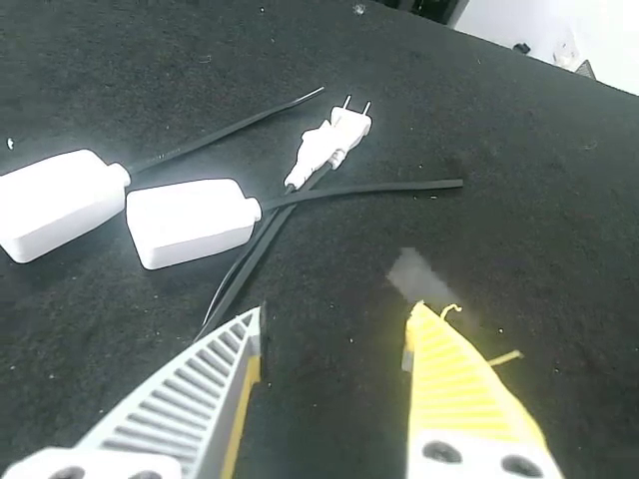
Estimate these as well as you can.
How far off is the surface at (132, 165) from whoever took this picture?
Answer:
That's 8.7 in.
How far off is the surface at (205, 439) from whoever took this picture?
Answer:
That's 3.2 in.
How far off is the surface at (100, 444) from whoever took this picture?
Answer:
That's 3.0 in.
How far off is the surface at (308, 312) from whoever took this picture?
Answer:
That's 8.0 in.
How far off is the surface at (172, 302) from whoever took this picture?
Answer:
That's 7.4 in.
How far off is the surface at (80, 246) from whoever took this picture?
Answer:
That's 7.6 in.
